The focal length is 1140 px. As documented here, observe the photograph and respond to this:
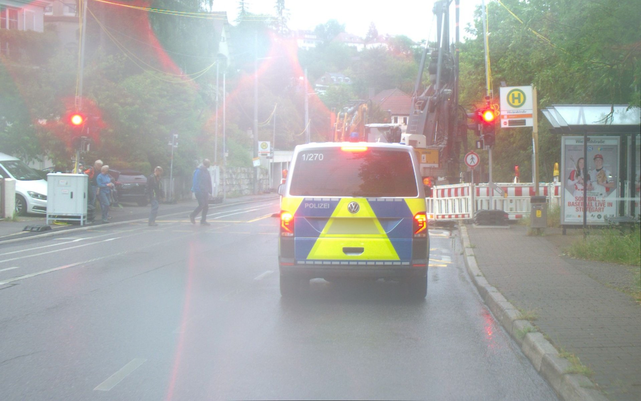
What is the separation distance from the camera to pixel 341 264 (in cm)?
1351

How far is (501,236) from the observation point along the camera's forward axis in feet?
81.0

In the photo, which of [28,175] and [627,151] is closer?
[627,151]

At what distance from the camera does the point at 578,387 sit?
297 inches

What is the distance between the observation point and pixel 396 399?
25.3 ft

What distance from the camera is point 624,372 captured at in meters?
8.01

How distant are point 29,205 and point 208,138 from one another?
2860cm

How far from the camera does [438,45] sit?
211 feet

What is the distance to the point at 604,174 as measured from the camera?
25.6m

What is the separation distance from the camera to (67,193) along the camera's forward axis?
98.1ft

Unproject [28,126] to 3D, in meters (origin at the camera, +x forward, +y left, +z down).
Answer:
(35.24, 8.94, -2.14)

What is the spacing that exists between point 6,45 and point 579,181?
2800cm

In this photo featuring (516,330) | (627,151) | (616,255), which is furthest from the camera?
(627,151)

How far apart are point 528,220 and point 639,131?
5634mm

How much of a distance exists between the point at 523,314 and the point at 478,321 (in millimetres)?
1127

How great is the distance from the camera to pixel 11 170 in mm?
34048

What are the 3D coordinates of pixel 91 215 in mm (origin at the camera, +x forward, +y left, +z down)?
(30007, 5958, 497)

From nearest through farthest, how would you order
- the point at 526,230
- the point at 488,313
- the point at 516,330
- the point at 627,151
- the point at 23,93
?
1. the point at 516,330
2. the point at 488,313
3. the point at 627,151
4. the point at 526,230
5. the point at 23,93

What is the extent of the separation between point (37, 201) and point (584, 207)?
53.6ft

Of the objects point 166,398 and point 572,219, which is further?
point 572,219

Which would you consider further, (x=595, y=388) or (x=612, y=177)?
(x=612, y=177)

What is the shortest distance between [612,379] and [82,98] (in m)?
30.5

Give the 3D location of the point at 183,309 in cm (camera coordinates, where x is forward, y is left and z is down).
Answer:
(1261, 149, 124)
